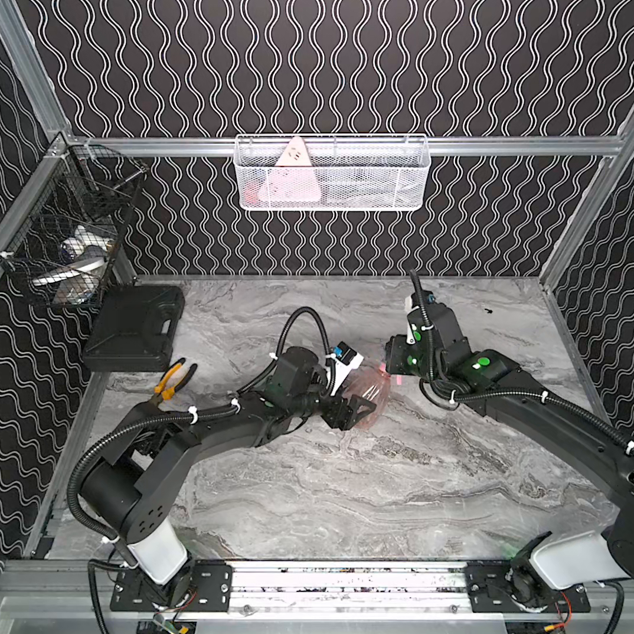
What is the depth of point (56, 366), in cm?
93.2
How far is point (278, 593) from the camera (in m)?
0.77
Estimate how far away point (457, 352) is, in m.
0.63
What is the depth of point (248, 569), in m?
0.79
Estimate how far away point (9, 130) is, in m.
0.79
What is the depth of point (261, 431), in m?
0.65
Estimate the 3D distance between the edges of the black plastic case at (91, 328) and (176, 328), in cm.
19.4
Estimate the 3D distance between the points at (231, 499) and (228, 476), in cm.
4.7
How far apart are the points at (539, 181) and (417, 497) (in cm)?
77.4
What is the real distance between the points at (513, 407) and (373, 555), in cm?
42.8
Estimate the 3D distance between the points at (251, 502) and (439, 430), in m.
0.42
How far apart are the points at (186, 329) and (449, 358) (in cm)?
71.8
